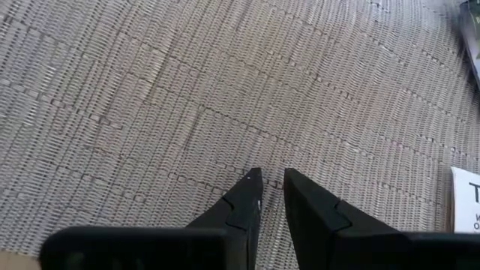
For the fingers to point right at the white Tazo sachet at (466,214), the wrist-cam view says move down.
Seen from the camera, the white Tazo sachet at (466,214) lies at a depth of 11.9 centimeters.
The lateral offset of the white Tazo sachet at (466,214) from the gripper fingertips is 10.1 centimeters right.
